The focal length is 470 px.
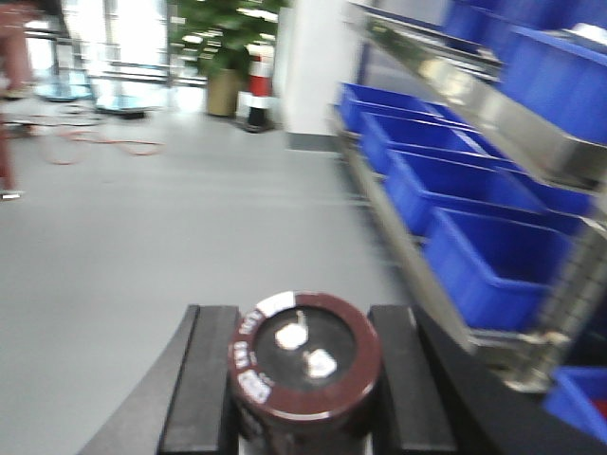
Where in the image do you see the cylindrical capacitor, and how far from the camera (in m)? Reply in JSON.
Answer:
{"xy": [305, 364], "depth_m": 0.097}

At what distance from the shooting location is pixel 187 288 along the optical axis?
5.538ft

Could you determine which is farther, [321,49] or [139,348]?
[321,49]

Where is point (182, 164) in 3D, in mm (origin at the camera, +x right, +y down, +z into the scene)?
(-606, -239, 2362)

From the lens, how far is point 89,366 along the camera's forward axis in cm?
136.9

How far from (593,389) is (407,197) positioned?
0.816m

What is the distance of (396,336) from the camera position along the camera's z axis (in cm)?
10.8

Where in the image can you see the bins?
(493, 261)

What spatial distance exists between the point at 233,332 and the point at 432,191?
195.9 cm

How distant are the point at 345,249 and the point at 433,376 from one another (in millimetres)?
1937

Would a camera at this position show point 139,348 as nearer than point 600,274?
No

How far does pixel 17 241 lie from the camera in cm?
181.0

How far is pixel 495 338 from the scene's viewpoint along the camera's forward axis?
1.219 meters

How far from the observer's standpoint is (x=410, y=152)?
192.9 centimetres

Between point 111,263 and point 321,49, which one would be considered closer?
point 111,263

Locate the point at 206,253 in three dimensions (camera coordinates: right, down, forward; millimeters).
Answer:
(-376, 163, 1821)

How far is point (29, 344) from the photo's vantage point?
4.609ft

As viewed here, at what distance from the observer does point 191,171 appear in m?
2.306

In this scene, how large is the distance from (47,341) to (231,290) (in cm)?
59.2
